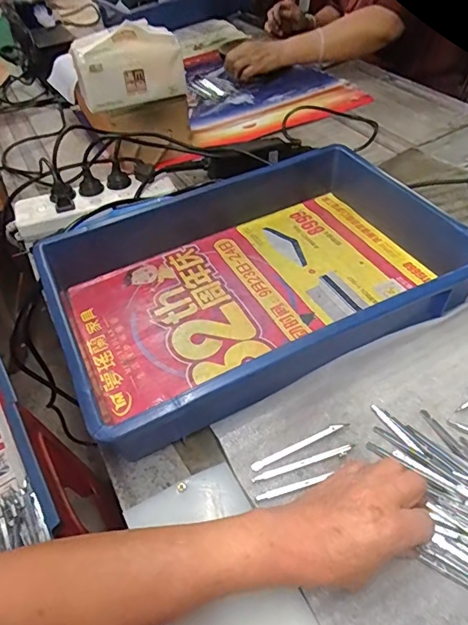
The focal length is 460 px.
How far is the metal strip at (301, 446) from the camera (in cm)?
41.2
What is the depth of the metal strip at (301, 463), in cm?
40.1
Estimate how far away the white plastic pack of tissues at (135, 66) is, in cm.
69.5
